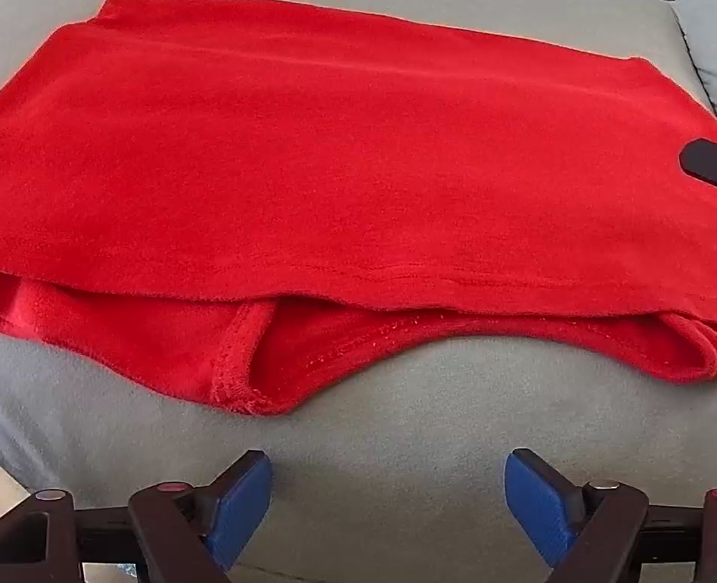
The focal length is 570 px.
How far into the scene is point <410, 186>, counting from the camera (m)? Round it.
0.21 meters
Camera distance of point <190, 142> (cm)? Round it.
21 centimeters
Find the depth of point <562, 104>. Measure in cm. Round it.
28 centimeters
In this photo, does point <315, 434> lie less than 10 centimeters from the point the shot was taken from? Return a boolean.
false
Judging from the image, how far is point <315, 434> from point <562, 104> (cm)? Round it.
22 centimeters
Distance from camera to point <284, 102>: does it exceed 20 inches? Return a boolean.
false
